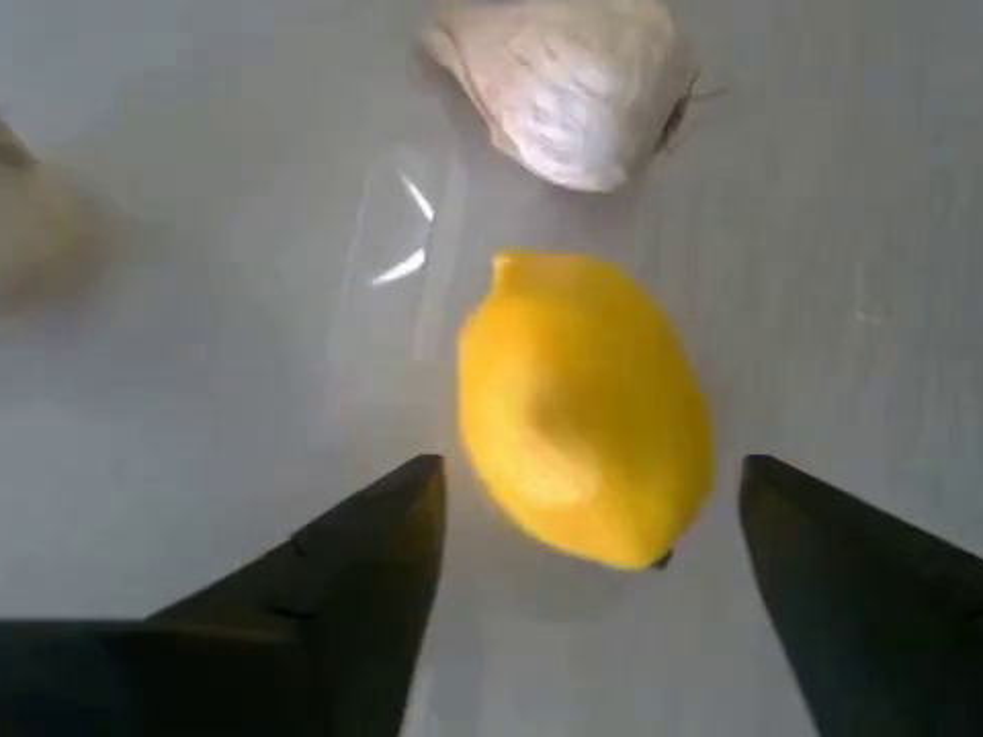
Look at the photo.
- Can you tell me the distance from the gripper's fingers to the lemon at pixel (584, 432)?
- 1.1 cm
